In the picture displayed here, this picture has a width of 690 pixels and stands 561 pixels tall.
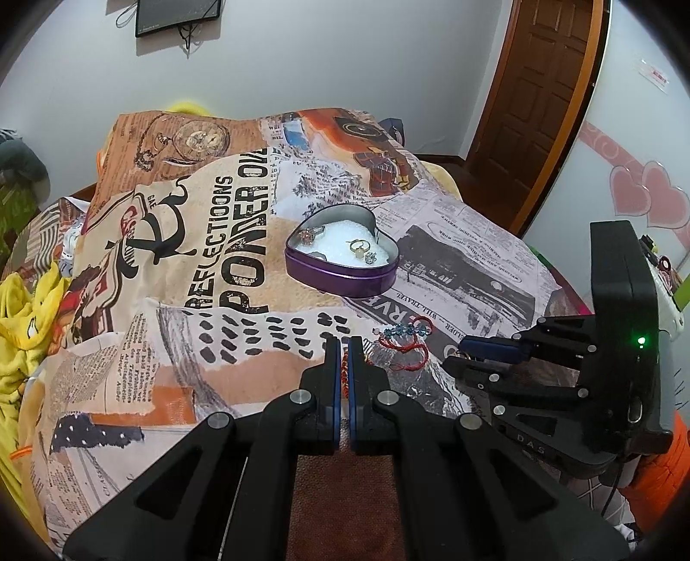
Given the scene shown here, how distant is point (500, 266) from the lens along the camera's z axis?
277mm

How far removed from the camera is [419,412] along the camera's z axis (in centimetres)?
7.0

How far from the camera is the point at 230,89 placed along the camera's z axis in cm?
96.0

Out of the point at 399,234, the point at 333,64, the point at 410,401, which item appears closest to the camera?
the point at 410,401

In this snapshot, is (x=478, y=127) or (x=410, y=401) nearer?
(x=410, y=401)

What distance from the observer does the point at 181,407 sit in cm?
11.0

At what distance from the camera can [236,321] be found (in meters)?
0.185

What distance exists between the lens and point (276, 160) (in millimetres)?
338

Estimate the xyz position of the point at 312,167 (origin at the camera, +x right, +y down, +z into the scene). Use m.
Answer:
(-0.047, -0.158, 0.354)

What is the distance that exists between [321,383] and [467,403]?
0.133 metres

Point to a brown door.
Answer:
(548,86)

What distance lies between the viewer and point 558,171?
82.4 cm

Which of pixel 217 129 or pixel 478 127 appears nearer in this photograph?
pixel 217 129

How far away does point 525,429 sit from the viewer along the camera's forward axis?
3.77 inches

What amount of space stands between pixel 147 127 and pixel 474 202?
6.012 ft

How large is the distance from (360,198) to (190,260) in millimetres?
234

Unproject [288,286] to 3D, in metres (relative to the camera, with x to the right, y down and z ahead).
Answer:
(-0.051, 0.007, 0.232)

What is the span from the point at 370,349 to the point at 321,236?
11.9cm
